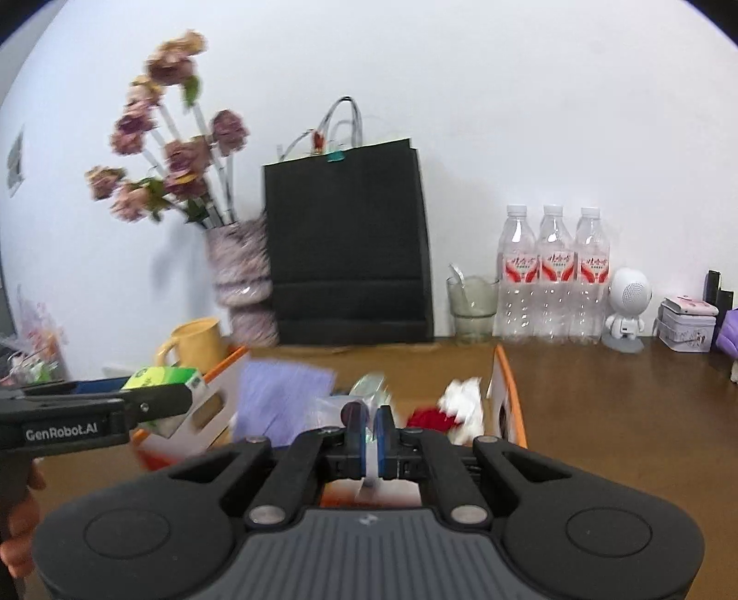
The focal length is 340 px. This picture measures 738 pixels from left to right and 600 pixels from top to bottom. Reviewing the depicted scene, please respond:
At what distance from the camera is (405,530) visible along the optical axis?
0.05 metres

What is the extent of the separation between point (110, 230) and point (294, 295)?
753 mm

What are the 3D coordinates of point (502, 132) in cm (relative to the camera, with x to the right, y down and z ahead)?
(21.6, -32.7, 46.3)

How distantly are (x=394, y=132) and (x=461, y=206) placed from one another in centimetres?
17.2

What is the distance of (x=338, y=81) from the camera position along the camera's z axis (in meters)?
0.50

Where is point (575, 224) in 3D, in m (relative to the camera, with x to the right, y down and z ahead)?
(0.344, -0.182, 0.481)

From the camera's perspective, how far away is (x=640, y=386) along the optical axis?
36.2 cm

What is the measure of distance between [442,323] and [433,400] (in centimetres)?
22.9

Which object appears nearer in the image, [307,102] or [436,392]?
[436,392]

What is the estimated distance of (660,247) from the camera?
43.8cm

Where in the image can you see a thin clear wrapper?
(369, 391)

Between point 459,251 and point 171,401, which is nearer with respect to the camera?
point 171,401

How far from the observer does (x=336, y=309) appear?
0.54m

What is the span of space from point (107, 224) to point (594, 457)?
123.2cm

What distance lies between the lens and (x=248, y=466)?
74mm

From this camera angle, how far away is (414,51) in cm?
44.2

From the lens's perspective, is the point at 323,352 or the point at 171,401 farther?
the point at 323,352

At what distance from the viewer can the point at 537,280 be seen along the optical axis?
492 mm
